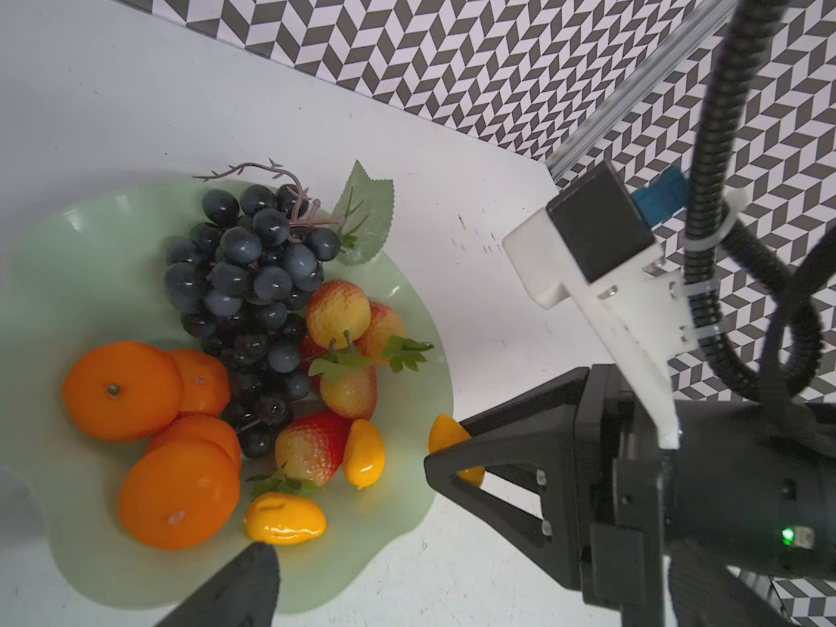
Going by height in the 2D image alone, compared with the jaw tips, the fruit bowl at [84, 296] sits higher.
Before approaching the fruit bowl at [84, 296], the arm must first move 173mm to the left and 13mm up.
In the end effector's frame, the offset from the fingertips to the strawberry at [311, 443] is 80mm to the left, 75mm down and 114mm forward.
